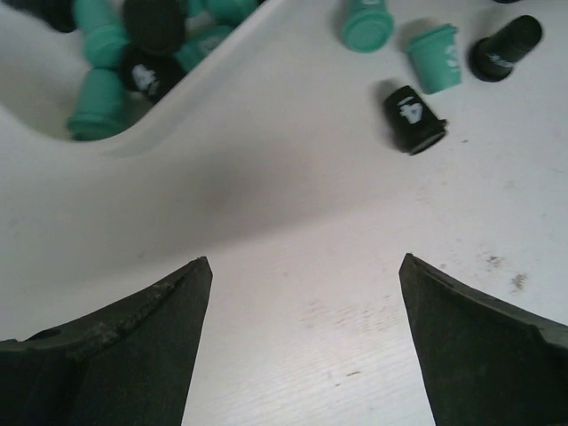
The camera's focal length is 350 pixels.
Q: Is pixel <38, 74> less than 9cm away from where the picture was taken? Yes or no?
A: No
Q: How far is it from pixel <513, 109> over to pixel <214, 105>?
A: 23.8cm
Q: Less than 20cm between the lens and pixel <185, 382>? Yes or no?
A: Yes
